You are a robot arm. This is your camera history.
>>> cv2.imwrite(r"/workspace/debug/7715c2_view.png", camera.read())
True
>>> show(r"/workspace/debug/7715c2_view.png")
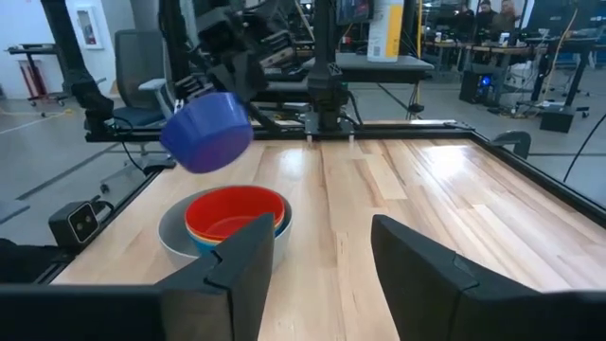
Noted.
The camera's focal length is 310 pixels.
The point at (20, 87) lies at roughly 4.38 m from the camera.
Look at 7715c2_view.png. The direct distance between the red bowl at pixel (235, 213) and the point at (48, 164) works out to 3.23 m.
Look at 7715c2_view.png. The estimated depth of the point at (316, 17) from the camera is 0.66 m.
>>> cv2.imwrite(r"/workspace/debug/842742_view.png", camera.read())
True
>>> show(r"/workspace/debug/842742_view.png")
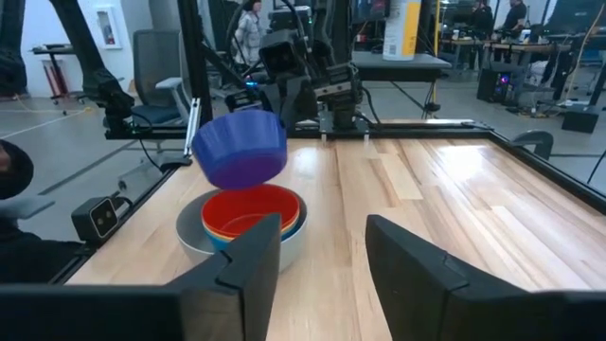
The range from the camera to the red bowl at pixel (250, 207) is 0.41 m.
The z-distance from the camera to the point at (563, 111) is 3.60 m.
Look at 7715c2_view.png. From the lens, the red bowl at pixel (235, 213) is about 0.42 m away.
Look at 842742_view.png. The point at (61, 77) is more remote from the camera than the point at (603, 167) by 1.89 m.
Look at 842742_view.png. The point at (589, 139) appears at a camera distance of 3.14 m.
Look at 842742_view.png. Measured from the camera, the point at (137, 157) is 2.94 m away.
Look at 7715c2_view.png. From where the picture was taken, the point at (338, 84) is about 0.73 m away.
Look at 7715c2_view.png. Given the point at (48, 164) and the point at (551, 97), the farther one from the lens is the point at (551, 97).
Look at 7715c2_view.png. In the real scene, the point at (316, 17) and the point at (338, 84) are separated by 0.15 m, point to point.
